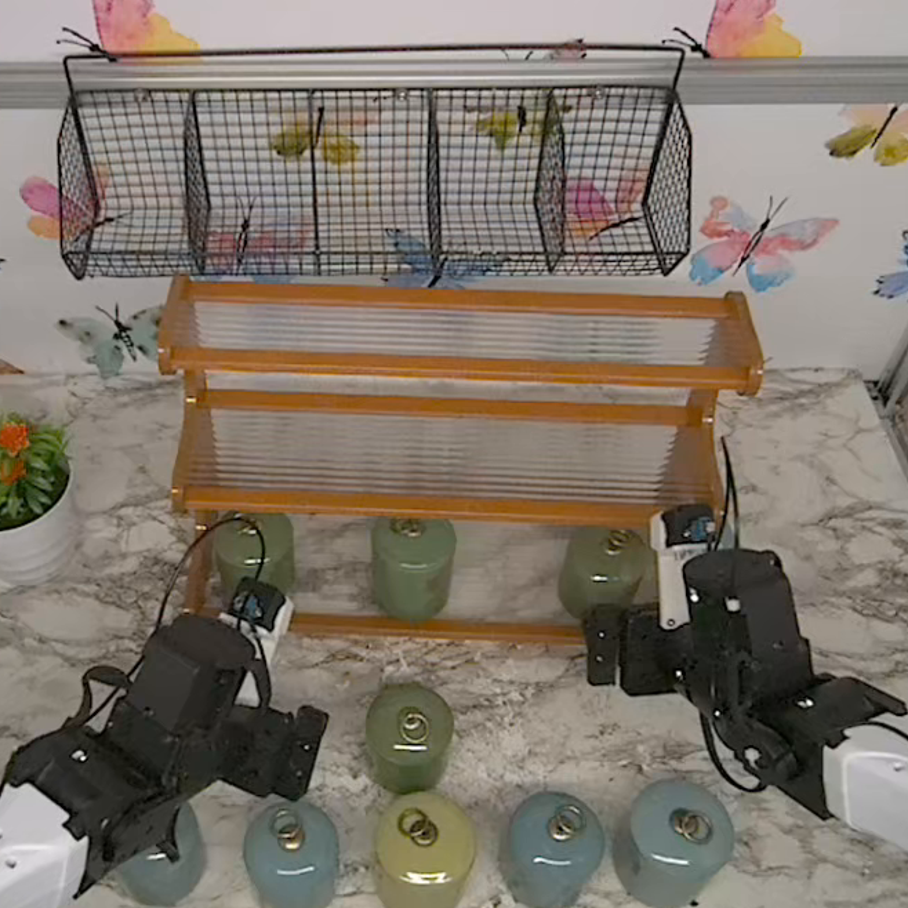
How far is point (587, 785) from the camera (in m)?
0.93
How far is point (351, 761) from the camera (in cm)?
94.5
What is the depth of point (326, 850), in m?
0.82
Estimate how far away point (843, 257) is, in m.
1.13
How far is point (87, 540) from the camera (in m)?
1.10
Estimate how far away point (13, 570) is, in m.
1.04
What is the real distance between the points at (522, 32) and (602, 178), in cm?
16.1
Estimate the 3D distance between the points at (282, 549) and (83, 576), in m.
0.23
